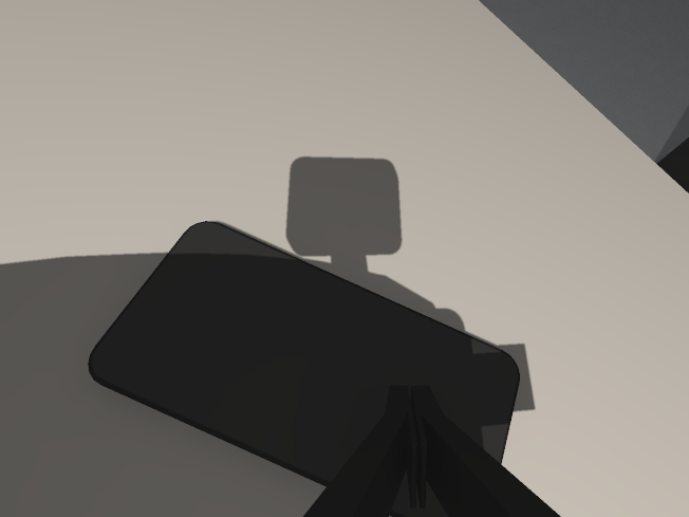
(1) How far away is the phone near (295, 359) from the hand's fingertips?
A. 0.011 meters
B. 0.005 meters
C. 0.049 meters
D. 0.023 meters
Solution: C
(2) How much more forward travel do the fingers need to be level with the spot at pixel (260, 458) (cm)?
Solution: 0.6 centimeters.
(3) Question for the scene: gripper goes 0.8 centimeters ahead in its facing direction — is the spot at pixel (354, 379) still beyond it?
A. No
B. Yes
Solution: B
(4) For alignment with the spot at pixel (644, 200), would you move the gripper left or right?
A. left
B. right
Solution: B
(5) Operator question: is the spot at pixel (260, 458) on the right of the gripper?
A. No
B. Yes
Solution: A
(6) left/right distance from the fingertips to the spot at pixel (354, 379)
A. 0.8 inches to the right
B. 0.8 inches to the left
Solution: B
